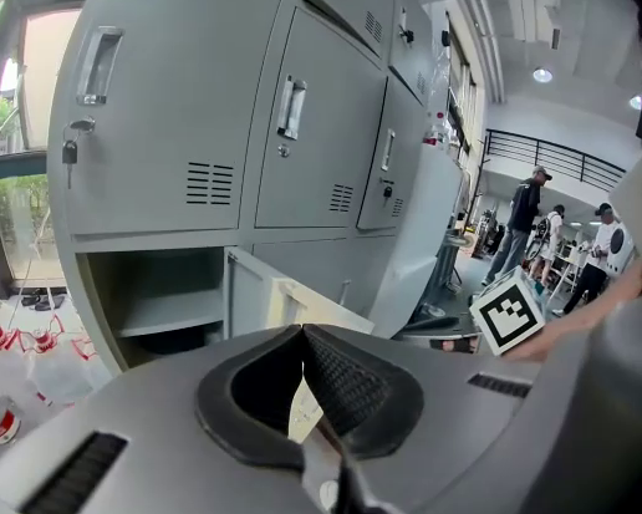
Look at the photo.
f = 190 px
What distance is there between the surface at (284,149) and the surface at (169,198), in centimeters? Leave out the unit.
19.9
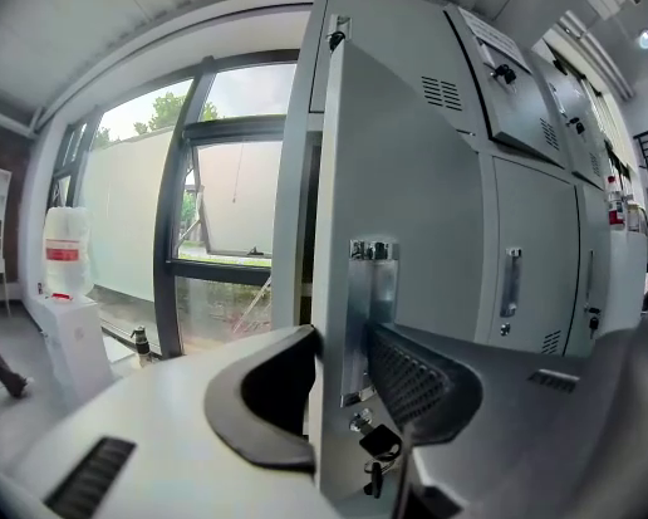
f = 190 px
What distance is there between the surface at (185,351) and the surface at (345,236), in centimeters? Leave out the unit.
150.1
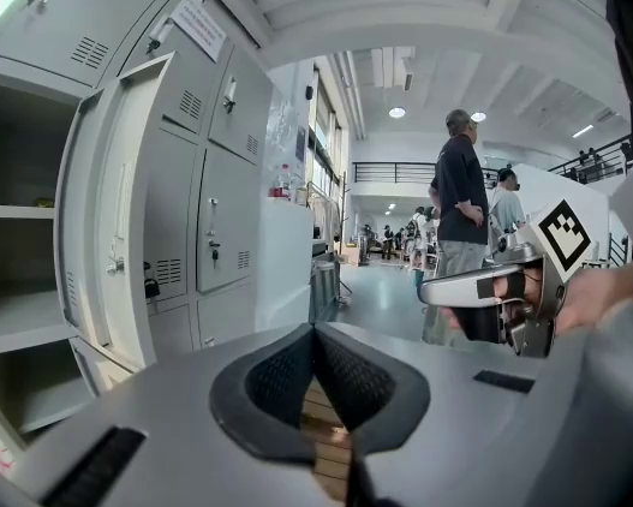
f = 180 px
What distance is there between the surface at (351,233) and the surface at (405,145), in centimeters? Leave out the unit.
300.6
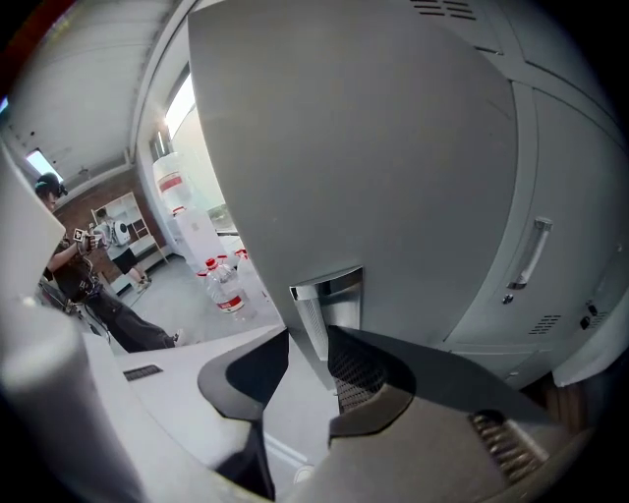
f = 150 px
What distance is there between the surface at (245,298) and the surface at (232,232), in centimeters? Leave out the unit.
98.0
